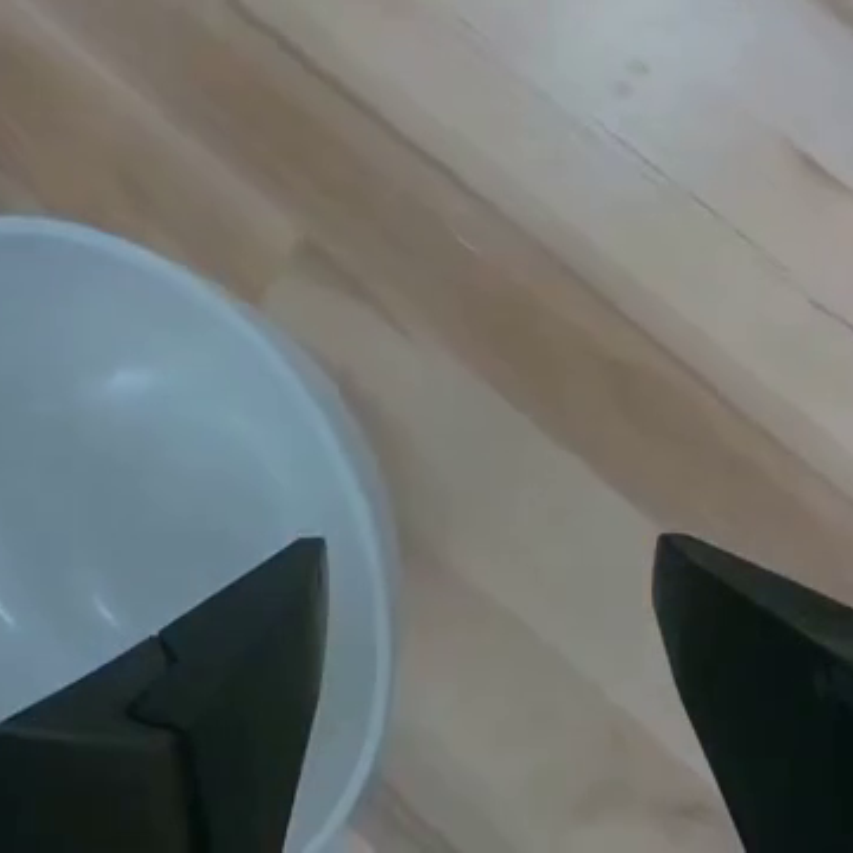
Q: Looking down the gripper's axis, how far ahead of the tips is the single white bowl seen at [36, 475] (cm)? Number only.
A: 9.8
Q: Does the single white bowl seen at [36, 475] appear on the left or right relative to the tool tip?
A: left
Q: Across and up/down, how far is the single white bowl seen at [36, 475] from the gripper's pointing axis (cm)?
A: left: 11.6, down: 3.0
